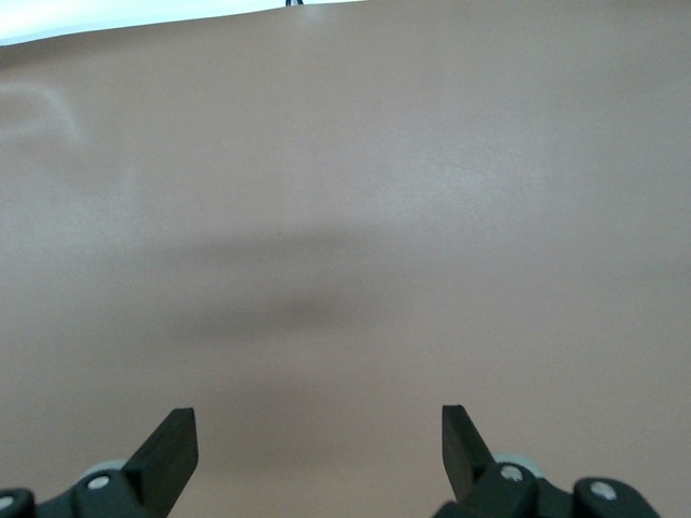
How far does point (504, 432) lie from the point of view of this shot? 0.575 metres.
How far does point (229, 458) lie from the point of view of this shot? 0.608 metres.
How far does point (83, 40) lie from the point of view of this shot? 0.560 metres.
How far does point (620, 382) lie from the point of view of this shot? 0.556 metres.
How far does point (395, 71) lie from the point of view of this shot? 0.534 metres.
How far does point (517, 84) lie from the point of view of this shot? 0.524 metres.
